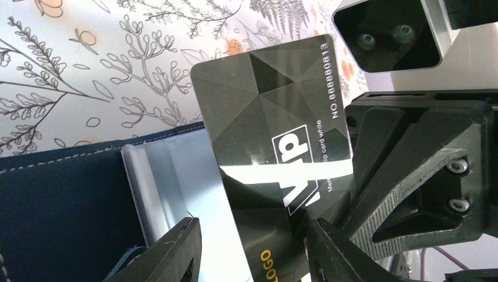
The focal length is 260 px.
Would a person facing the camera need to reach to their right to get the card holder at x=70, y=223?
Yes
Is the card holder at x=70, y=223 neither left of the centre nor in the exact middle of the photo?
No
